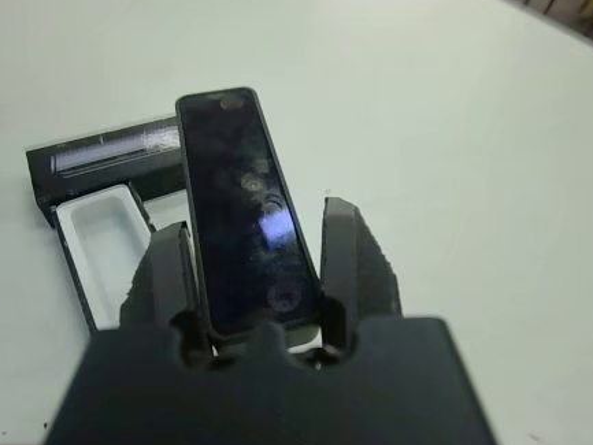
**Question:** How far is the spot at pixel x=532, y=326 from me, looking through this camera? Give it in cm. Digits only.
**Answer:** 24.4

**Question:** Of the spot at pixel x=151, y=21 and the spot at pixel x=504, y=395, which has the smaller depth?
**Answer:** spot at pixel x=504, y=395

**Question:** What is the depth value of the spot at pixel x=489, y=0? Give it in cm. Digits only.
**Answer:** 58.2

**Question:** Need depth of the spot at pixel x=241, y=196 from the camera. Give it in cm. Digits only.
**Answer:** 11.6

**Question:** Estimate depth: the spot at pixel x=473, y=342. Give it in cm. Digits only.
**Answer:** 23.3

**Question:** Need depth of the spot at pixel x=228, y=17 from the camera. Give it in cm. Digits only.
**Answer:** 49.0

